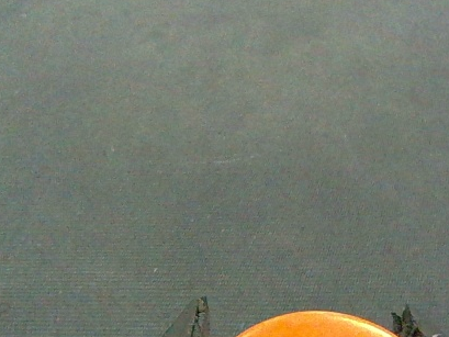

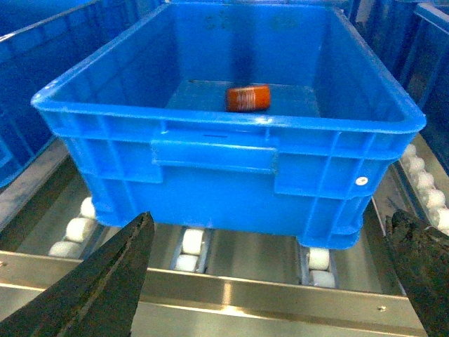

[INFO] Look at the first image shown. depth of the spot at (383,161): 0.304 metres
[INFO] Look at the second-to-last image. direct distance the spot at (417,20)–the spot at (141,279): 0.359 metres
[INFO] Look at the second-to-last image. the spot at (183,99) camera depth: 0.381 metres
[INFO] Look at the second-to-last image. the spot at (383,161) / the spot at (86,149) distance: 0.226 metres
